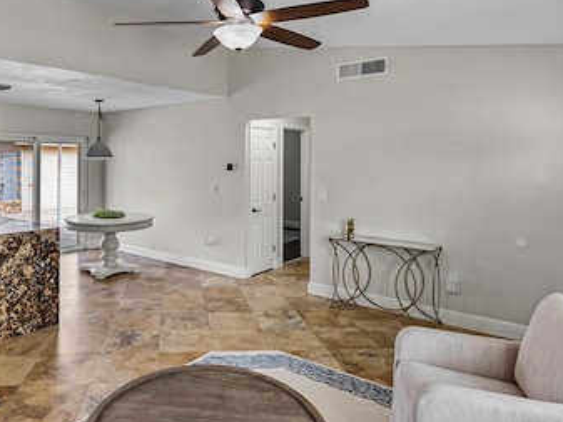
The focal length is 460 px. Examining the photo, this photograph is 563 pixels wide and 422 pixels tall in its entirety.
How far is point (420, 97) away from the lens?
15.8ft

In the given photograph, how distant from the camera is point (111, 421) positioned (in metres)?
1.79

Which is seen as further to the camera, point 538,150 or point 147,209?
point 147,209

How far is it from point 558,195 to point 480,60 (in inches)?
52.6

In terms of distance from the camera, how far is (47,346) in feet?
11.7

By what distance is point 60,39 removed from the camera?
141 inches

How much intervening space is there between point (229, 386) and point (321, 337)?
7.05 ft

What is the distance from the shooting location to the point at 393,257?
512 centimetres

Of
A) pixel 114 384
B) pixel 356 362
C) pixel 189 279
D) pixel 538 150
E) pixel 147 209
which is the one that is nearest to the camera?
pixel 114 384

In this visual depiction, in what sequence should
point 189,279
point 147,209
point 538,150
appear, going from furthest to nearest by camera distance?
point 147,209 > point 189,279 > point 538,150

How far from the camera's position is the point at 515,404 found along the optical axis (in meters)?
1.98

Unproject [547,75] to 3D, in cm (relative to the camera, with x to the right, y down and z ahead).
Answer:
(215, -115, 434)

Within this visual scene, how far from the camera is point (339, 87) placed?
5.21 metres

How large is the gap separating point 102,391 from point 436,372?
202cm

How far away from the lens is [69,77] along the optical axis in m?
4.03

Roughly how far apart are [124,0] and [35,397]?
3.01 metres

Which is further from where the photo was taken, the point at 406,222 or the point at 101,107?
the point at 101,107

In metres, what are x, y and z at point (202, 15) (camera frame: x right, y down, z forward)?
(-0.69, -1.68, 3.86)

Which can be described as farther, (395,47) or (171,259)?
(171,259)

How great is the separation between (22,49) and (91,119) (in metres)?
4.11

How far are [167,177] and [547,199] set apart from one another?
4.52 m

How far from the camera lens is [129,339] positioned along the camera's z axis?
3.84 meters

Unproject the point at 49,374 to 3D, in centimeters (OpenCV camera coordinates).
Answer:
(-166, 117, 311)
